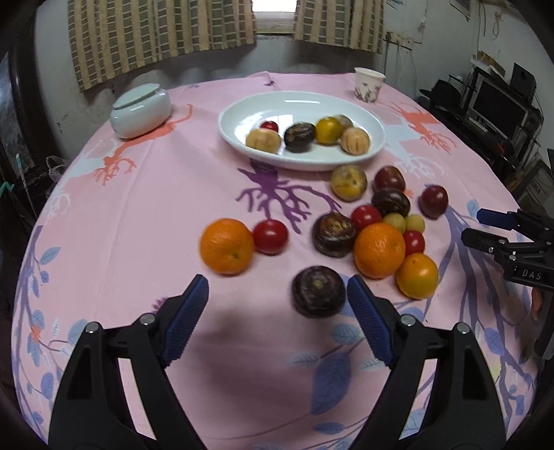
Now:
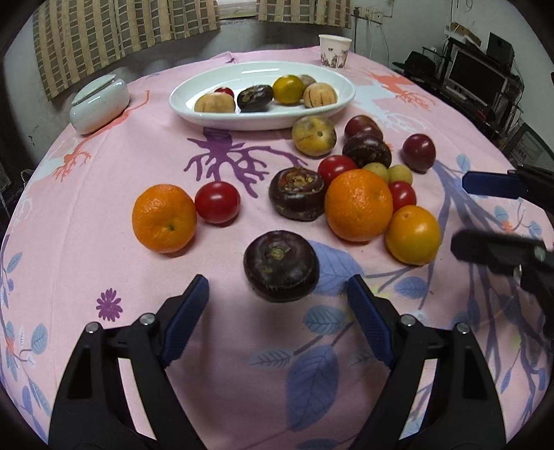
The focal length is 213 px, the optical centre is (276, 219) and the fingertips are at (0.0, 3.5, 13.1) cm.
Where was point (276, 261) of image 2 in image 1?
[317, 289]
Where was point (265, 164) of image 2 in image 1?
[307, 205]
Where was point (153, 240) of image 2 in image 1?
[220, 264]
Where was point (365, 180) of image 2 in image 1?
[387, 234]
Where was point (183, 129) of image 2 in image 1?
[231, 156]
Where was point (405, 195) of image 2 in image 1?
[416, 243]
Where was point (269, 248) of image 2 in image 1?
[312, 279]
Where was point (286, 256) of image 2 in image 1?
[324, 286]
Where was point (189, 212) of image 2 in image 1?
[250, 245]
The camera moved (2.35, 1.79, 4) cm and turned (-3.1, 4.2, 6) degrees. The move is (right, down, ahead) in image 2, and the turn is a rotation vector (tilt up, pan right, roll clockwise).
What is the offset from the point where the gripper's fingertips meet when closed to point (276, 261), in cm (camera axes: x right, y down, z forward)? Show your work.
Same point in image 1: (317, 289)
Lens distortion: too large to triangulate
Depth by eye ~ 11.3 cm
Right of the camera = (x - centre x) * depth / focal length = (276 - 276) * 11.3 / 213 = 0.0 cm
Down from the camera = (y - centre y) * depth / focal length = (261 - 219) * 11.3 / 213 = 2.2 cm
Offset = (right, down, depth) - fingertips = (0.0, 2.2, 11.3) - (0.0, 3.5, 13.1) = (0.0, -1.3, -1.8) cm
If I closed now, would that point be between the fingertips? maybe
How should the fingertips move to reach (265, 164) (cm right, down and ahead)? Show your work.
Same point in image 1: (307, 205)
Lens distortion: small
Corrected for the turn = (307, 205) rotated by (3.1, -4.2, -6) degrees = (289, 191)
Parallax in y = 191 - 164 = 27 px
Pixels from centre = 191 - 219 = -28 px
Depth = (focal length * move down - pixels from centre * move ahead) / parallax = (213 * 1.79 - (-28) * 4) / 27 = (381.27 - (-112)) / 27 = 493.27 / 27 = 18.3 cm
Right of the camera = (x - centre x) * depth / focal length = (265 - 276) * 18.3 / 213 = -0.9 cm
Down from the camera = (y - centre y) * depth / focal length = (164 - 219) * 18.3 / 213 = -4.7 cm
Offset = (right, down, depth) - fingertips = (-0.9, -4.7, 18.3) - (0.0, 3.5, 13.1) = (-0.9, -8.2, 5.2) cm
If I closed now, would that point be between the fingertips? no
